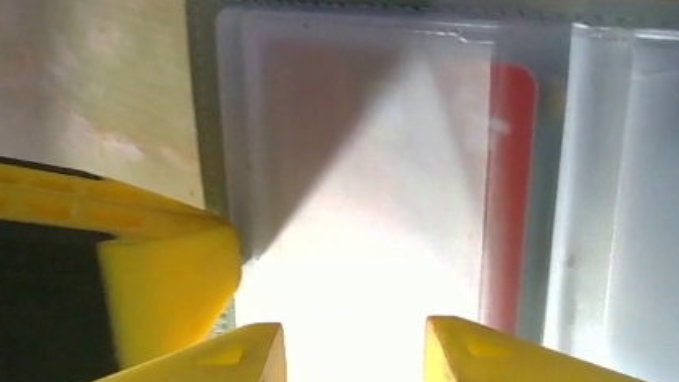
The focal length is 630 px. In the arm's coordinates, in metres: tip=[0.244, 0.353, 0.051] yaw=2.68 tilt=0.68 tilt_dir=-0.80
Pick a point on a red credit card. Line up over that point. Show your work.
Red credit card: pixel (512, 87)
Going straight down, the gripper lands at: (463, 261)
Offset right in the image ≈ 0.009 m
Offset up in the image ≈ 0.034 m
Image right, in the arm's axes = (cos(yaw), sin(yaw)) = (cos(2.68), sin(2.68)) = (-0.895, 0.445)
Image up, in the arm's axes = (-sin(yaw), cos(yaw)) = (-0.445, -0.895)
Move = offset right × image right + offset up × image up = 0.009 × (-0.895, 0.445) + 0.034 × (-0.445, -0.895) = (-0.023, -0.026) m
New position = tip + move = (0.244, 0.353) + (-0.023, -0.026) = (0.221, 0.327) m
Length of the move = √((-0.023)² + (-0.026)²) = 0.035 m
Lined up to begin with (within 0.02 m)? 0.035 ≥ 0.02, so no
